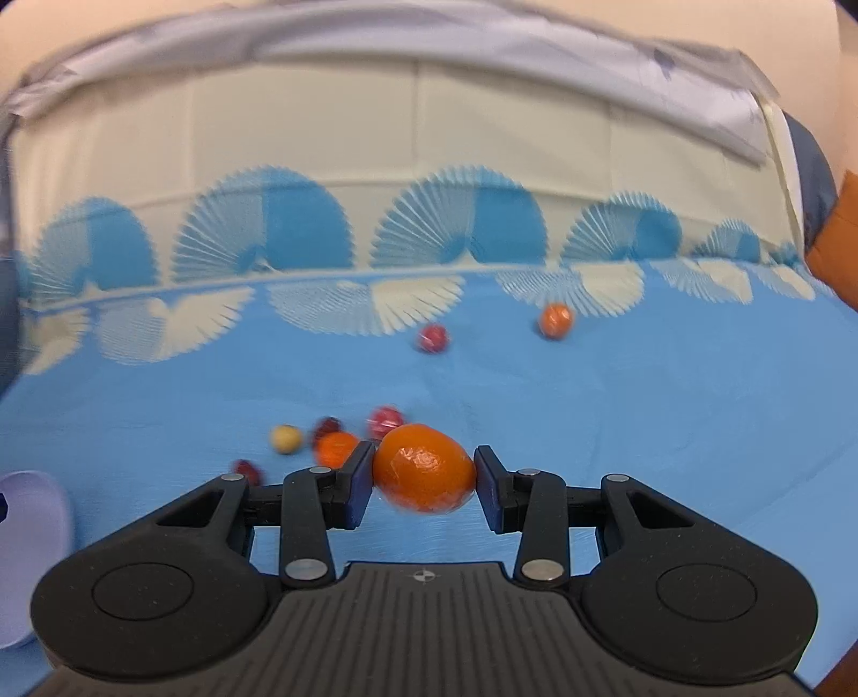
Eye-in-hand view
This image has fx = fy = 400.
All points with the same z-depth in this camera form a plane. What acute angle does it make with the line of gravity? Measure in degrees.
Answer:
37°
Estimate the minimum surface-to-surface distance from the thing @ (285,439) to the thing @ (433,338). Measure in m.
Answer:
0.166 m
